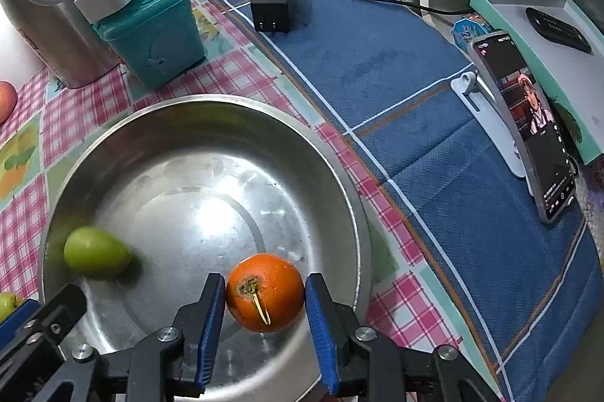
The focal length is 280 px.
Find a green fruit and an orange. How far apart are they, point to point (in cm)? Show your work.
Green fruit: pixel (92, 251), depth ≈ 16.8 cm
Orange: pixel (264, 296), depth ≈ 11.0 cm
Gap in the image plane ≈ 11.7 cm
Depth gap = 16.8 − 11.0 = 5.8 cm
Total distance = √(gap in the image plane² + depth gap²) = √(11.7² + 5.8²) = 13.1 cm
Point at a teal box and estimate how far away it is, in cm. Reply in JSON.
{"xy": [154, 32], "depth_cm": 18.8}
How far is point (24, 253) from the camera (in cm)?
21.1
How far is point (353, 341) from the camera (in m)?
0.072
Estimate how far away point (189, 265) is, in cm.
18.7
